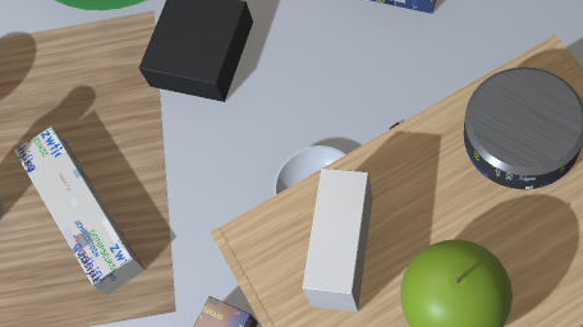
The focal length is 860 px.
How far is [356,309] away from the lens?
1.921 feet

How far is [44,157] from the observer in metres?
0.89

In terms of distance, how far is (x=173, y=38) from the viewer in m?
0.93

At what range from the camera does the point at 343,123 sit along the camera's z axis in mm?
905

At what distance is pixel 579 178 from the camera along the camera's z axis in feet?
1.99

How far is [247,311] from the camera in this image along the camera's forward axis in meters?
0.84

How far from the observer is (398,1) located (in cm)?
94.2

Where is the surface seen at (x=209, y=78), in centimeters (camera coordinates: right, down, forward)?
(-8.6, -8.9, 90.0)

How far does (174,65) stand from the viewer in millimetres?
912

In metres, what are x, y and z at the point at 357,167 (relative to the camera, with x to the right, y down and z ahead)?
(0.049, 0.003, 0.634)

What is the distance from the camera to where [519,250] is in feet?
1.94
